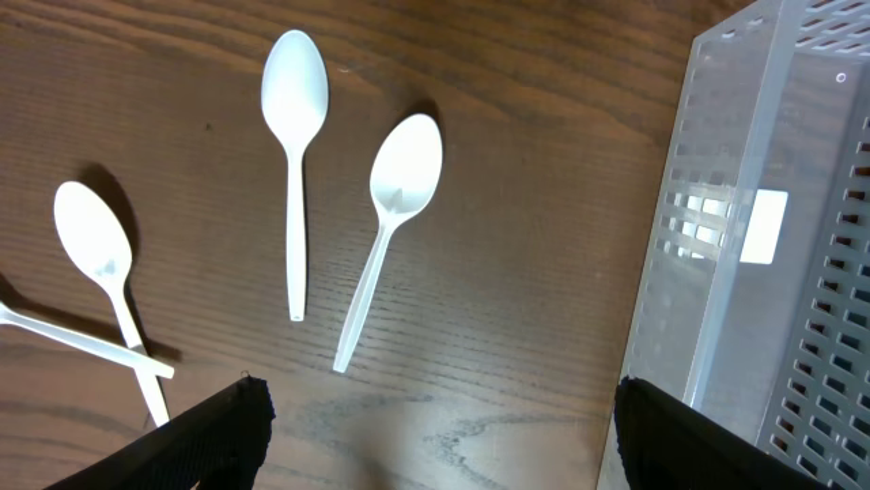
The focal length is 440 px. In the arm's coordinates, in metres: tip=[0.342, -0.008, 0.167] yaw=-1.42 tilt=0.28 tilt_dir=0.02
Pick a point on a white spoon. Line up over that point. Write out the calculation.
White spoon: at (95, 242)
Where the gripper would land: (426, 248)
Offset right in the image ≈ -0.193 m
Offset up in the image ≈ 0.005 m
Image right, in the arm's axes = (cos(yaw), sin(yaw)) = (cos(-1.42), sin(-1.42)) = (0.150, -0.989)
Image up, in the arm's axes = (-sin(yaw), cos(yaw)) = (0.989, 0.150)
Move = offset right × image right + offset up × image up = -0.193 × (0.150, -0.989) + 0.005 × (0.989, 0.150) = (-0.024, 0.192) m
New position = tip + move = (0.342, -0.008) + (-0.024, 0.192) = (0.318, 0.184) m
Distance to move = √((-0.024)² + 0.192²) = 0.193 m
Already lined up (within 0.02 m)? 0.193 ≥ 0.02, so no
